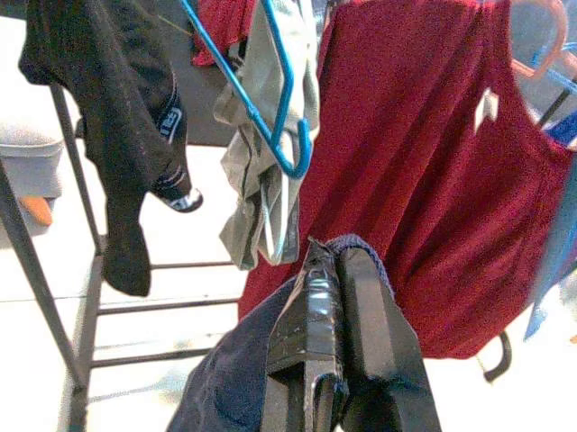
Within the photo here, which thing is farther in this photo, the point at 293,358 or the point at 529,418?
the point at 529,418

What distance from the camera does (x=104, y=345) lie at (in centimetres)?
76.3

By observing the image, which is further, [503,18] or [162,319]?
[162,319]

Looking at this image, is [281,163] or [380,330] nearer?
[380,330]

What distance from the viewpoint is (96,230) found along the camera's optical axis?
90.2cm

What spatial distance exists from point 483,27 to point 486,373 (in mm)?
875

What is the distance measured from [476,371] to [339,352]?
105.2 cm

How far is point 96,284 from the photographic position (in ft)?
2.726

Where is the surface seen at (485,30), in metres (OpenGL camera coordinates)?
(0.186, 0.176, -0.345)

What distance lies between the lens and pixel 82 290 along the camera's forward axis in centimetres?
82.4

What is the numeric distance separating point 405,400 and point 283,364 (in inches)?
0.87

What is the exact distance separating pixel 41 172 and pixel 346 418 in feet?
2.834

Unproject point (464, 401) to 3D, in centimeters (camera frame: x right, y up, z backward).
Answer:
(42.0, -45.1, -86.8)

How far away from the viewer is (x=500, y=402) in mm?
887

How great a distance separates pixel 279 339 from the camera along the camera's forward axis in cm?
7.5

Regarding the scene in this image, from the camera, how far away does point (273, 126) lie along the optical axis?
258 millimetres

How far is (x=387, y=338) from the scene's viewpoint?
0.216ft

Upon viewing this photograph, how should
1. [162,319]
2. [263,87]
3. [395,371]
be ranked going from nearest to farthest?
1. [395,371]
2. [263,87]
3. [162,319]

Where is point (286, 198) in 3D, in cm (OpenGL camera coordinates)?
(-0.3, 1.3, -29.1)

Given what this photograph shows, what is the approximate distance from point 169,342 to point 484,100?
0.745 m

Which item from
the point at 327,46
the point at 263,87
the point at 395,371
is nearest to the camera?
the point at 395,371

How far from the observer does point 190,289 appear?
88.6 cm

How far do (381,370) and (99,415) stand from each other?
81.0 cm
